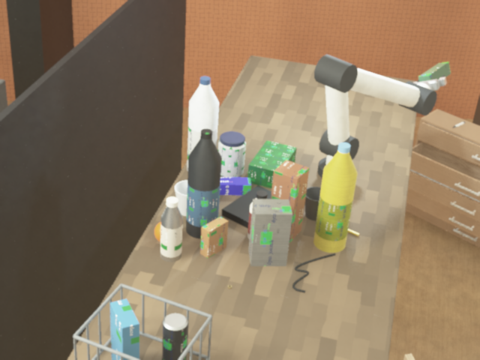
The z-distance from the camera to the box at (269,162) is 2.4 metres.
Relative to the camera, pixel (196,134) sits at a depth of 2.4 metres.
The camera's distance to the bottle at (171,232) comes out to 2.0 metres.
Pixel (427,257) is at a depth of 3.7 metres.
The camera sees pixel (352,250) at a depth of 2.2 metres.
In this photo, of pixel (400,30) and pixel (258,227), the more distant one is pixel (400,30).
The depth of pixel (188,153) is 2.4 metres.
